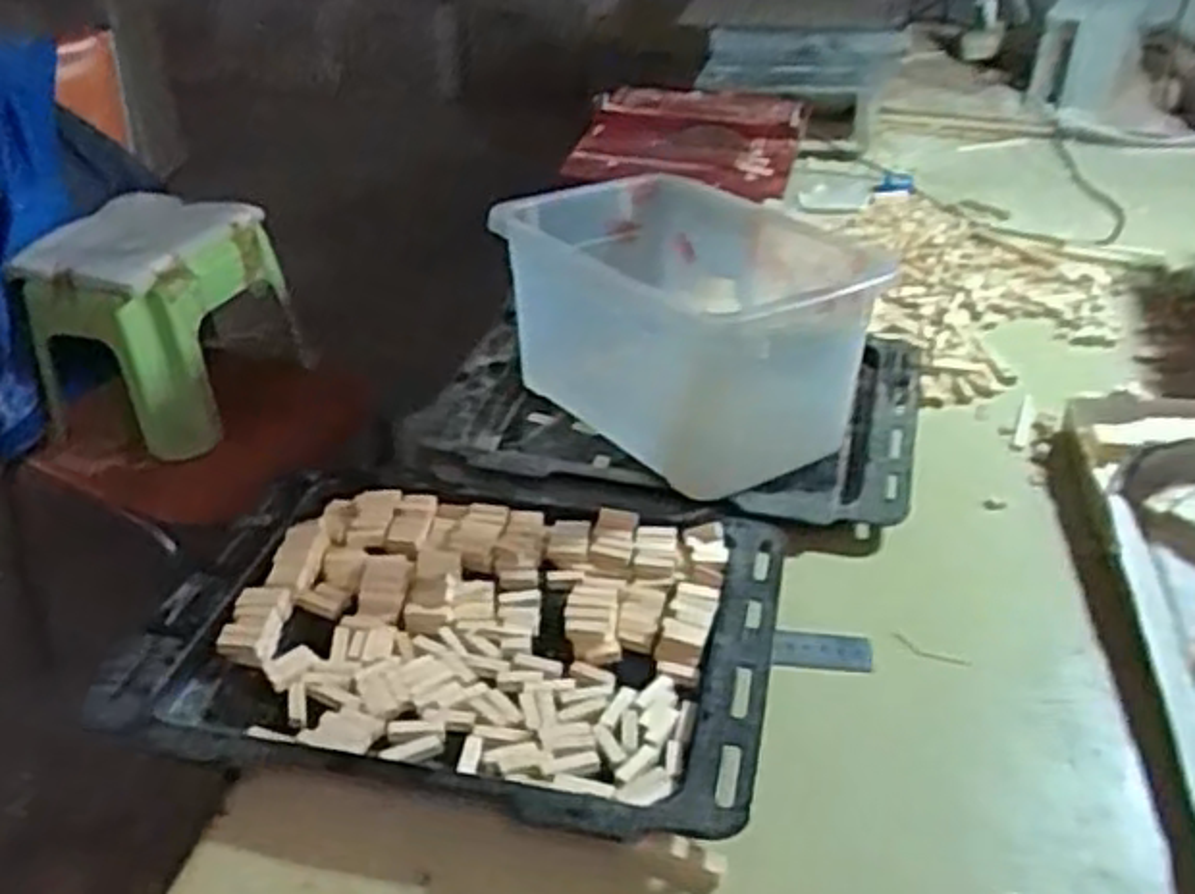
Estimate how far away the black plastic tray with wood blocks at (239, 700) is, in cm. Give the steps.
Opposite edges: (114, 652), (764, 718)
Real span: about 38.6 cm
Span in pixels = sqrt((764 - 114)^2 + (718 - 652)^2) = 653 px
Focal length: about 1120 px
Depth = focal length * real span / span in pixels = 1120 * 38.6 / 653 = 66.2 cm
